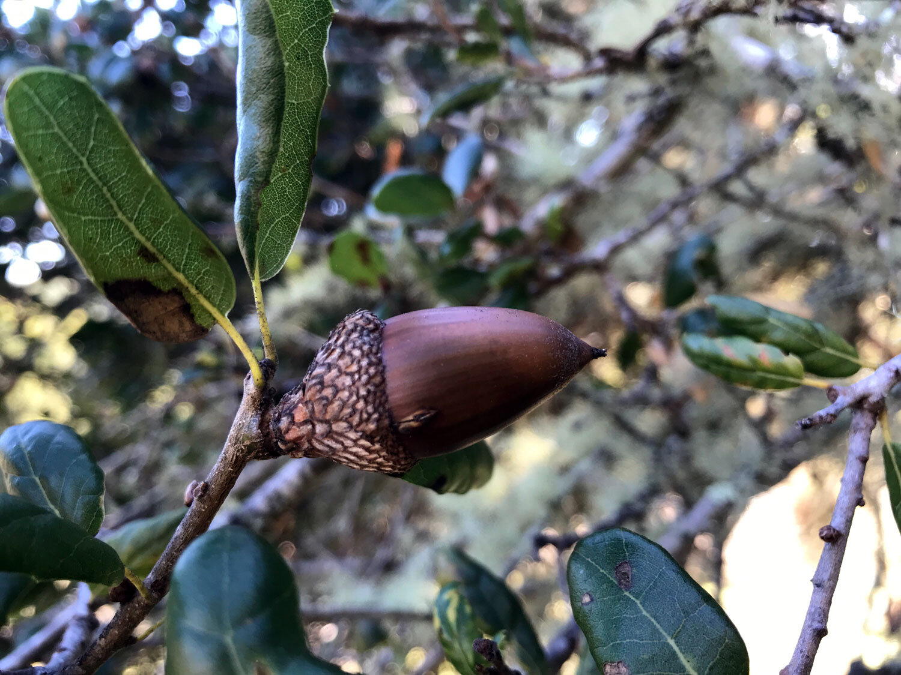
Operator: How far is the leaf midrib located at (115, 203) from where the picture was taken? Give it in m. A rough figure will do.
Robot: Around 0.06 m
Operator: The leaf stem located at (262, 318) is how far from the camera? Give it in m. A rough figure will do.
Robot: Around 0.06 m
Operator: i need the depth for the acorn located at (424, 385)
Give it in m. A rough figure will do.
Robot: Around 0.06 m
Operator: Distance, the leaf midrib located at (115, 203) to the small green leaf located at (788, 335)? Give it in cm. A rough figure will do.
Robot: Around 8 cm
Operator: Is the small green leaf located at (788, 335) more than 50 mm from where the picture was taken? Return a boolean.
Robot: True
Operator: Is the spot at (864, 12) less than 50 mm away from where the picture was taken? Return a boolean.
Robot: False
